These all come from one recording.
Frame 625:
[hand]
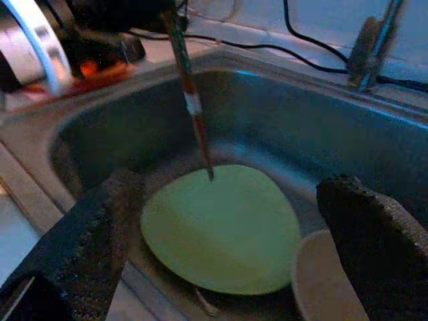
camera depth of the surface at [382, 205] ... 3 inches
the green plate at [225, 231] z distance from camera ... 15 inches
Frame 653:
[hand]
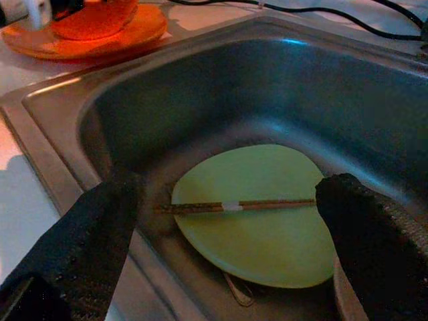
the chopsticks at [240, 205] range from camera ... 14 inches
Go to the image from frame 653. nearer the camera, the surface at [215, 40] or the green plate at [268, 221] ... the green plate at [268, 221]
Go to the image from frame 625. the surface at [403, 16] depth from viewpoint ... 14 inches
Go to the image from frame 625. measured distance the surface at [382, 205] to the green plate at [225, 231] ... 13 inches
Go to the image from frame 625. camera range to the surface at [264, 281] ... 13 inches
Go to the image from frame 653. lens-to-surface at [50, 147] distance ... 9 inches
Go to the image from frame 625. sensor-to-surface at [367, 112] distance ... 14 inches
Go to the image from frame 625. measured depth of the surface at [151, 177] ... 18 inches
